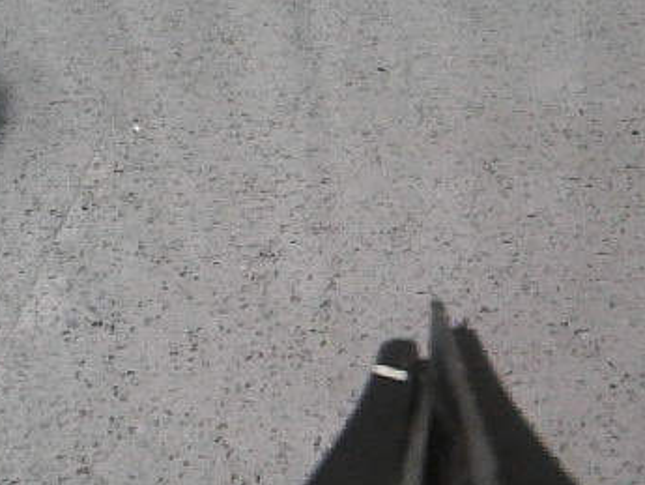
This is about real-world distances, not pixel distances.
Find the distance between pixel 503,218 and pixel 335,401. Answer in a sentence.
Pixel 503,218 and pixel 335,401 sit about 10.5 centimetres from each other.
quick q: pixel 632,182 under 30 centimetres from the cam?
no
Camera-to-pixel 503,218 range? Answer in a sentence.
The z-distance from the camera to pixel 503,218 is 35.7 centimetres.
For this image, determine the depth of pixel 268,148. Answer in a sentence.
From the viewpoint of this photo, pixel 268,148 is 40.4 centimetres away.
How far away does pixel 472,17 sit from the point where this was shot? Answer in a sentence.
Measured from the camera, pixel 472,17 is 47.2 centimetres away.
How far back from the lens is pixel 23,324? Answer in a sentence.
The distance between the lens and pixel 23,324 is 34.2 centimetres.
